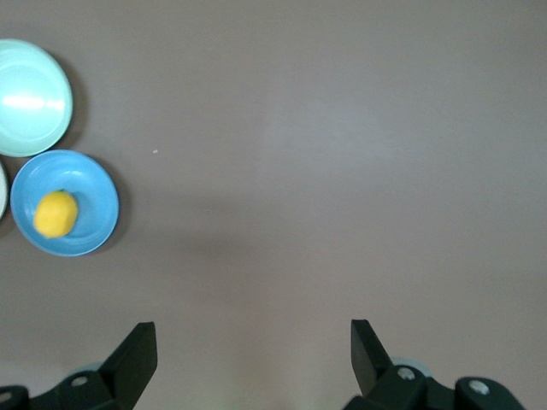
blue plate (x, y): (94, 183)
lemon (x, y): (55, 214)
